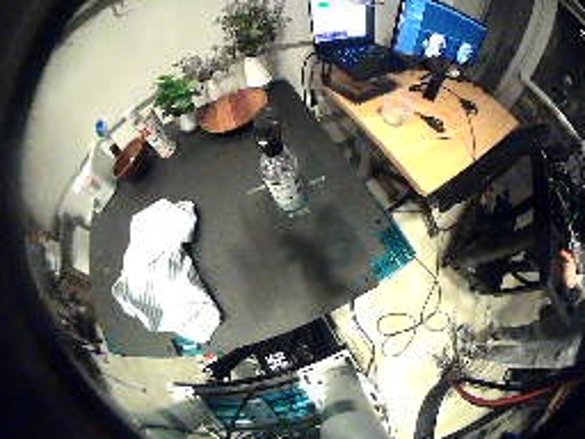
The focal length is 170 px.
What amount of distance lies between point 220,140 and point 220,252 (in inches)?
14.57

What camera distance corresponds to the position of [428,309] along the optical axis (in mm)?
850

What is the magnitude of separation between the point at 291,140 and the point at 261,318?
1.519 ft

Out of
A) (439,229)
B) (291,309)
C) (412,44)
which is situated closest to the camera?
(291,309)

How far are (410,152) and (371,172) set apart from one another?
911 millimetres

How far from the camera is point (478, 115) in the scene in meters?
0.423

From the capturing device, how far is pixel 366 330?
921 mm

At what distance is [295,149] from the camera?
46.7cm

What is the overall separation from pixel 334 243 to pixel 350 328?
0.908 metres

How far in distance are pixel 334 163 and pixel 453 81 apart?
119.7 cm

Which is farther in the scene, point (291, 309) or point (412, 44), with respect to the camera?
point (412, 44)

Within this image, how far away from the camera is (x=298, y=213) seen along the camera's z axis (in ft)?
1.290

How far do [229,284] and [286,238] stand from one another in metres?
0.159

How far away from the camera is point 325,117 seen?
3.302 feet

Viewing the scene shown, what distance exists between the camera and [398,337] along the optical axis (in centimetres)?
85.1

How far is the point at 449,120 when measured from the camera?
43.8 centimetres

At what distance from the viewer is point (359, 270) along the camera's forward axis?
0.326 m

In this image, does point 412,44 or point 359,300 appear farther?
point 359,300

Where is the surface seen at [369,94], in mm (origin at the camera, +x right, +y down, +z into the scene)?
(294, -506, 533)

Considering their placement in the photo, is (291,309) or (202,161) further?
(202,161)

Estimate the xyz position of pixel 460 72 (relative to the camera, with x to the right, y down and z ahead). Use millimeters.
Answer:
(1206, -1075, 546)

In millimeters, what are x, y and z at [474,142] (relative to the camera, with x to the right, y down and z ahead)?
(624, -245, 337)

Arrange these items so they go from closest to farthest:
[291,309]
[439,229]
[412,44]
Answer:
[291,309] → [412,44] → [439,229]
